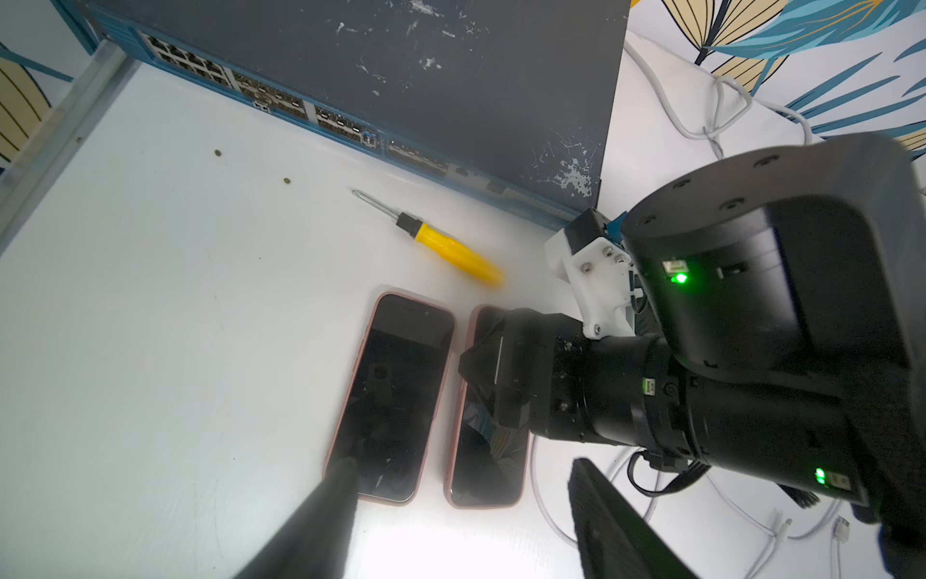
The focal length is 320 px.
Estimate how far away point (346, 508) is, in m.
0.087
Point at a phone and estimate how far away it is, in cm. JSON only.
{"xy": [400, 370], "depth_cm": 26.9}
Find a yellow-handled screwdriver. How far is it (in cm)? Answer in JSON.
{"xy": [451, 250], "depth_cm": 29.8}
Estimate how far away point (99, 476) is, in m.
0.215
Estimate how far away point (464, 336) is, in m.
0.301
